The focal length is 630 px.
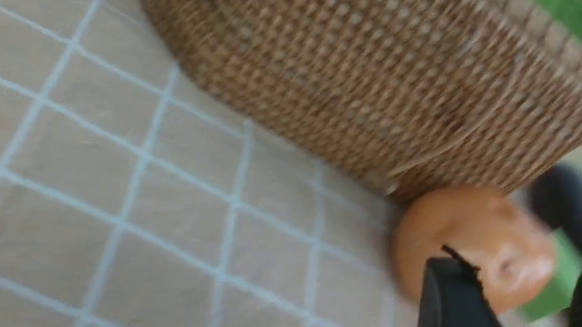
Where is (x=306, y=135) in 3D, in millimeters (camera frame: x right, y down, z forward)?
(8, -15, 332)

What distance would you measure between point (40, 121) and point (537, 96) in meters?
0.235

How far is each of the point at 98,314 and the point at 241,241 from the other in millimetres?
75

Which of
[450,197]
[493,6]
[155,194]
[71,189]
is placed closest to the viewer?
[71,189]

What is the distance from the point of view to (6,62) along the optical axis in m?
0.244

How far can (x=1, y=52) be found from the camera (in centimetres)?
24.5

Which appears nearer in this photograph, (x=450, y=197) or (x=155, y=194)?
(x=155, y=194)

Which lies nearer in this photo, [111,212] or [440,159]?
[111,212]

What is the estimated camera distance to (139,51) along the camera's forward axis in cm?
29.7

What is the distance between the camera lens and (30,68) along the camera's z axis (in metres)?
0.249

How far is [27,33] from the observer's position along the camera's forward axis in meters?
0.259

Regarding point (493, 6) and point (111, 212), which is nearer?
point (111, 212)

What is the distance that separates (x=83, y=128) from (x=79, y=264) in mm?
61

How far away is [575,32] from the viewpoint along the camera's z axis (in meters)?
0.407

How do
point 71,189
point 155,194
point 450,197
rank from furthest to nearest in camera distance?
point 450,197
point 155,194
point 71,189

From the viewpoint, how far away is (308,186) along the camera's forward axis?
319 millimetres

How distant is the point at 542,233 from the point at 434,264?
23.1 centimetres

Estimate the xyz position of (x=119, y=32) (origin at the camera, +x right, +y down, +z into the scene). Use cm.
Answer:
(-8.2, -6.2, 29.5)

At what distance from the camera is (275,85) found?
0.311m

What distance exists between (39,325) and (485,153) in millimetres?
244

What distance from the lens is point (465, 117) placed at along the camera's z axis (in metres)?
0.327

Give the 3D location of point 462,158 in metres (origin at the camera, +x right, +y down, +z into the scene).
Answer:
(0.094, -0.003, 0.347)

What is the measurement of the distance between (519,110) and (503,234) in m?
0.066
